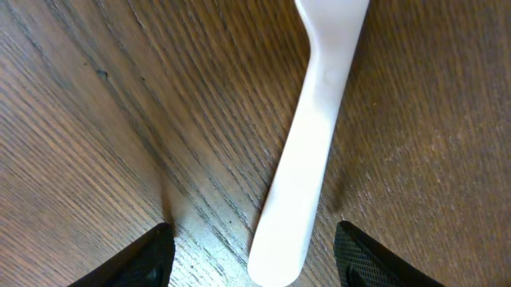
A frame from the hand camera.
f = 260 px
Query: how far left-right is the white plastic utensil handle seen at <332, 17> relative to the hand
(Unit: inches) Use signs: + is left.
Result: -0.9
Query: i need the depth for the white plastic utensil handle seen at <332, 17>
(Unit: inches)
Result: 3.0
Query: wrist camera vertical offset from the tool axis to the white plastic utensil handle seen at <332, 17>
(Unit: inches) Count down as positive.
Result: -2.9
